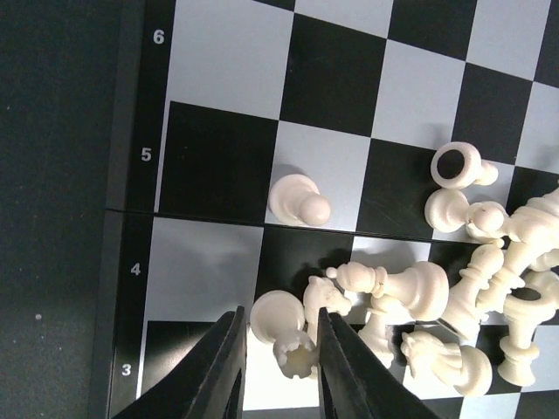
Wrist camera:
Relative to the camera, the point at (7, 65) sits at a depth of 96 millimeters.
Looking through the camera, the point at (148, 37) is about 91 millimeters away.
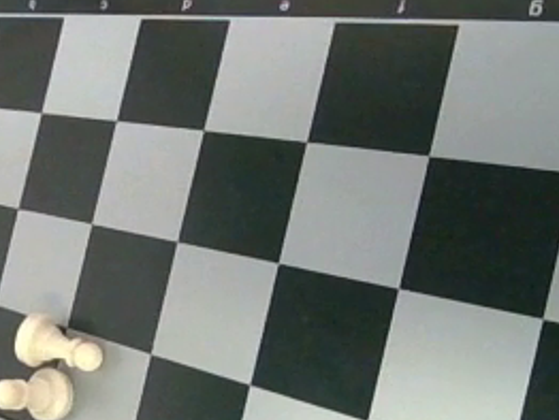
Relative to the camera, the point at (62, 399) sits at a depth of 229 millimeters.
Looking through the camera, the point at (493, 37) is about 201 millimeters away.
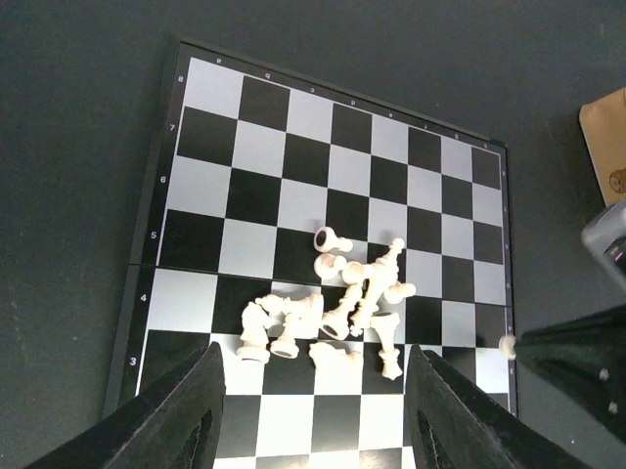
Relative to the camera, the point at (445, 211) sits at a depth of 288 millimeters.
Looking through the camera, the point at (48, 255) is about 197 millimeters away.
